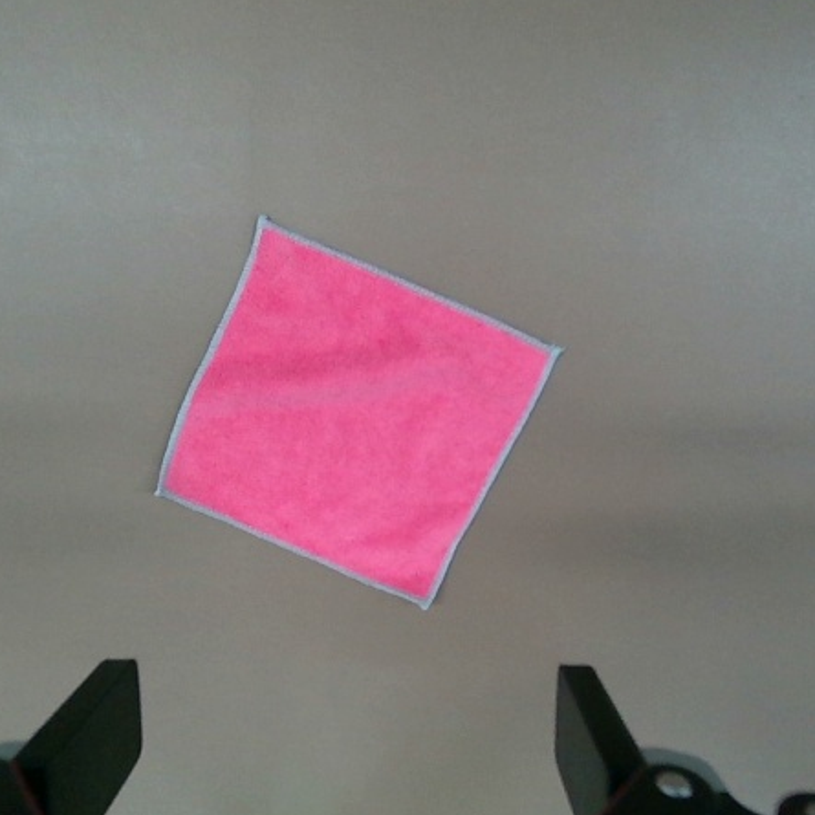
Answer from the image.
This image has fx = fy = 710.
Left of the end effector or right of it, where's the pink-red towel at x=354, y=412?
Left
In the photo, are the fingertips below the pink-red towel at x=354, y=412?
Yes
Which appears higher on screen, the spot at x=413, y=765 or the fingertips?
The fingertips
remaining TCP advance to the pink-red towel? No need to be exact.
Approximately 387 millimeters
